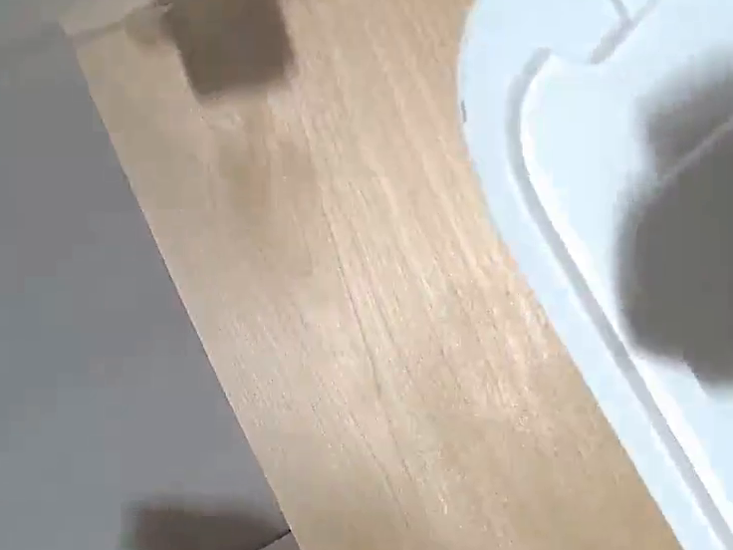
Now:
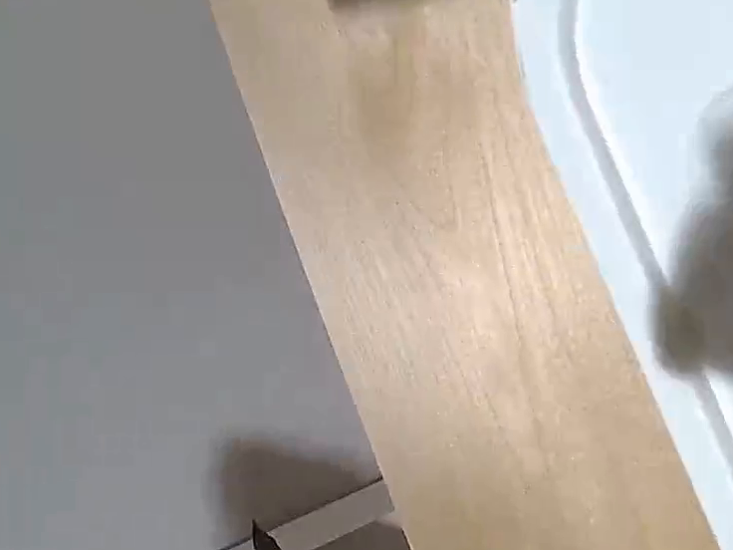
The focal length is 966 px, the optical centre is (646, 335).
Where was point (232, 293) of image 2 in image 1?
[131, 358]
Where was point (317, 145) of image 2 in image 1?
[196, 212]
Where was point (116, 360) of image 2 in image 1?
[20, 433]
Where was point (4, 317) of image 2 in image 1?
out of view
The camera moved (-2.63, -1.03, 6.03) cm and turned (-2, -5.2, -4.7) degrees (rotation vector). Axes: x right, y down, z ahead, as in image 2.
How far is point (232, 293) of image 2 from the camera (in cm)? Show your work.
Same point in image 1: (131, 358)
Lens distortion: too large to triangulate
Depth by eye ≈ 127.6 cm
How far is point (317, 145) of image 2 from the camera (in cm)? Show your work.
Same point in image 1: (196, 212)
Lens distortion: too large to triangulate
Depth by eye ≈ 34.6 cm
